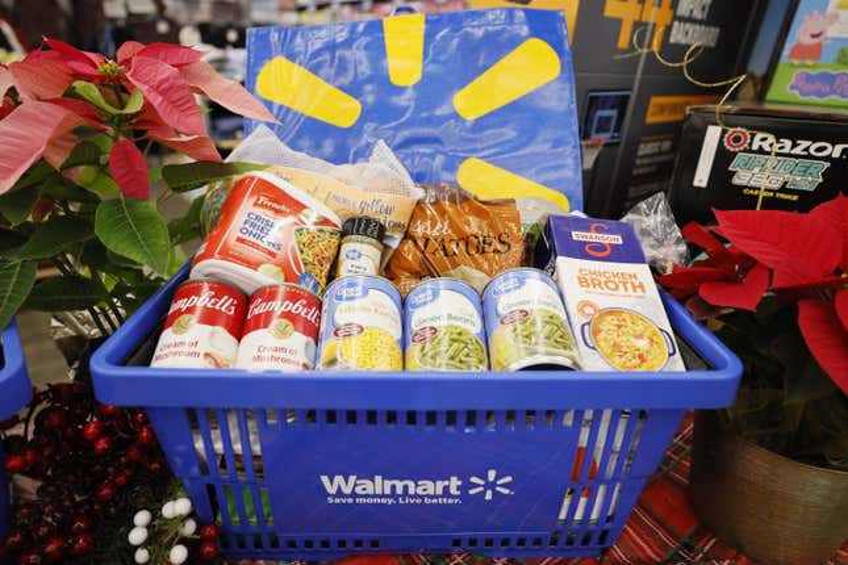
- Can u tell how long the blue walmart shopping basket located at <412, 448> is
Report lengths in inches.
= 17.9
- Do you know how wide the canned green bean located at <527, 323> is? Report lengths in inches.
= 3.0
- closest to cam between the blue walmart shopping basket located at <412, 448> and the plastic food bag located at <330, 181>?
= blue walmart shopping basket
